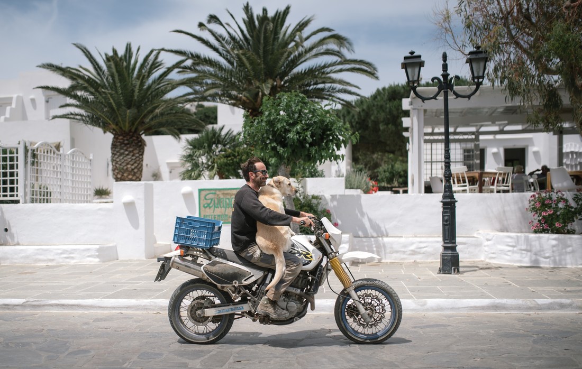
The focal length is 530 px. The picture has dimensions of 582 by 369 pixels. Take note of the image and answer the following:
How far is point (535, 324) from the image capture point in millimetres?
6348

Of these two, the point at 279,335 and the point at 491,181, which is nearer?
the point at 279,335

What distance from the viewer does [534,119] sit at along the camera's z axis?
12242mm

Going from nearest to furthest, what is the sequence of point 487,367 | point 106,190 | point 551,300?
1. point 487,367
2. point 551,300
3. point 106,190

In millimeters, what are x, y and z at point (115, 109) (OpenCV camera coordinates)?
(-5252, -2242, 15977)

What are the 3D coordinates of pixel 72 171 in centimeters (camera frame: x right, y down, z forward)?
(-579, -36, 1412)

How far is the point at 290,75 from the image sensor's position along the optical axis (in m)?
16.2

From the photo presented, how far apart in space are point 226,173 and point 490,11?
8.75 m

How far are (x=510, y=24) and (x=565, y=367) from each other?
8429 millimetres

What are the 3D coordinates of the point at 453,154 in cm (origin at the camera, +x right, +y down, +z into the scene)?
(701, -129, 2308)

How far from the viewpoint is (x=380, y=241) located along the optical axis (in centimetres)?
1174

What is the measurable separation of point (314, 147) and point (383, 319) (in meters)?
6.35

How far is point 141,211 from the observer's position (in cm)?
1204

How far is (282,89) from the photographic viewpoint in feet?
52.3

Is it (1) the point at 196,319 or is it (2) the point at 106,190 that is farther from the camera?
(2) the point at 106,190

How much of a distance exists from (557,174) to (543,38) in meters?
3.45

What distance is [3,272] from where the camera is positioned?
10.7m

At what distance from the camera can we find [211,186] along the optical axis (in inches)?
498

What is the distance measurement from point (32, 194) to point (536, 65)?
39.0 feet

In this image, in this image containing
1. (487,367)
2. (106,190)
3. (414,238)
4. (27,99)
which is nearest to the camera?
(487,367)

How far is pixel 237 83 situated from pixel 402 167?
567 inches

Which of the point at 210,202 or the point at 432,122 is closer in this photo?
the point at 210,202

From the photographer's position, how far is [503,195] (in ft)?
39.1
